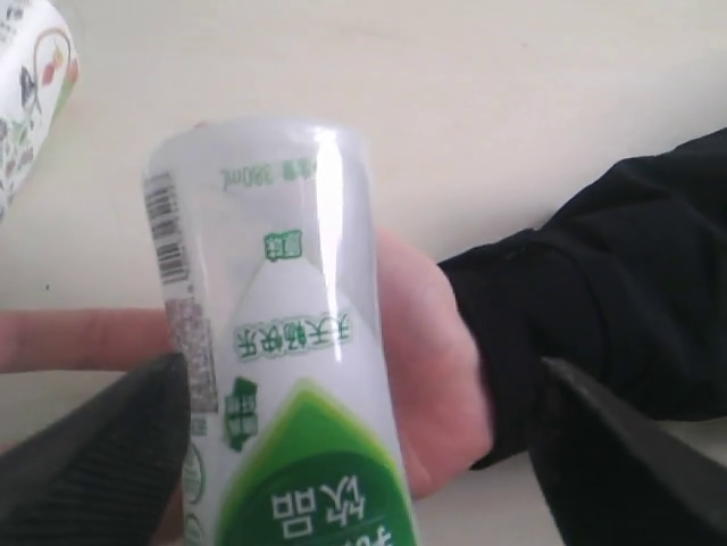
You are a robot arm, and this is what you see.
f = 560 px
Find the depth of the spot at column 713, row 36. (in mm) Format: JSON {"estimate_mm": 467}
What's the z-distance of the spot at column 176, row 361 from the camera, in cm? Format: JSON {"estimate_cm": 11.2}
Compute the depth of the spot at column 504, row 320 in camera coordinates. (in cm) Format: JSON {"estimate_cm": 18.8}
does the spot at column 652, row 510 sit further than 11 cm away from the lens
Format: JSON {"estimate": false}
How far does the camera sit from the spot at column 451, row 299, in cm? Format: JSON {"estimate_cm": 17.8}
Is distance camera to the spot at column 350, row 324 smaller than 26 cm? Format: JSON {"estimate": true}
